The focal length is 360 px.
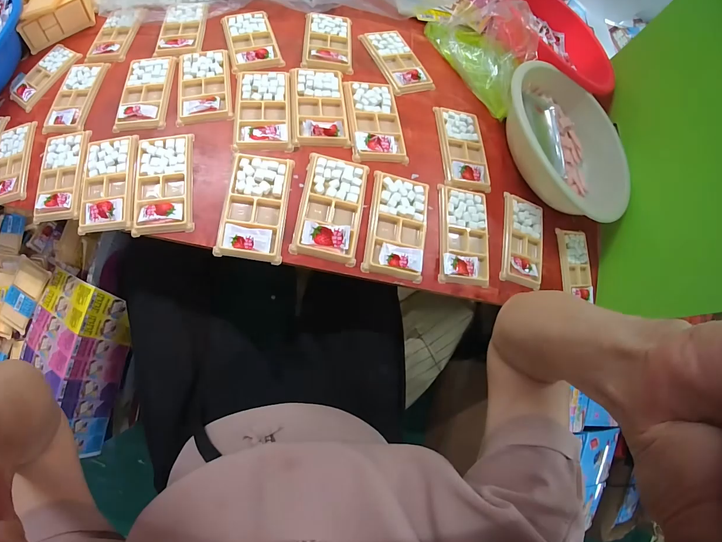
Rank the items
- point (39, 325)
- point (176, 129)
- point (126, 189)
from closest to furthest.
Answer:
point (126, 189) < point (176, 129) < point (39, 325)

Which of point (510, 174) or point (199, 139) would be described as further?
point (510, 174)

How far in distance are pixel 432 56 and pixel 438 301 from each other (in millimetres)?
709

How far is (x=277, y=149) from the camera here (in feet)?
1.447

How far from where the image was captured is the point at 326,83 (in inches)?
18.70

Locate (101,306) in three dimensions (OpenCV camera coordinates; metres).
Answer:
(-0.422, 0.064, 0.479)

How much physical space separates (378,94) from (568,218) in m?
0.385

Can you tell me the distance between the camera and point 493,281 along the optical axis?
1.647 ft

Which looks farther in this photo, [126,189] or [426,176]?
[426,176]

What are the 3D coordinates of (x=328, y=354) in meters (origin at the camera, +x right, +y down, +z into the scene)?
(-0.043, 0.118, 0.498)

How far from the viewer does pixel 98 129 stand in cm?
38.5

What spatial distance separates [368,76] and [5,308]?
2.648 ft

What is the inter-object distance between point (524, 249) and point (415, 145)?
8.89 inches

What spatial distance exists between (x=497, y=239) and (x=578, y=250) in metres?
0.179

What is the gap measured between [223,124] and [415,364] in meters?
0.894

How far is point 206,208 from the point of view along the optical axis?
1.337ft

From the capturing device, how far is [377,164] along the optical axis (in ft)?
1.575

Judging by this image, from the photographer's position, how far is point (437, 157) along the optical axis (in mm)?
511

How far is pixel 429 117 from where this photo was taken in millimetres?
526

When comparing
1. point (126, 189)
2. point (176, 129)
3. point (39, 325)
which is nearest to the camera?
point (126, 189)

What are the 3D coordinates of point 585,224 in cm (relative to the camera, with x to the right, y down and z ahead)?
(41.2, -7.6, 55.7)

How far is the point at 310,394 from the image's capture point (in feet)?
1.385
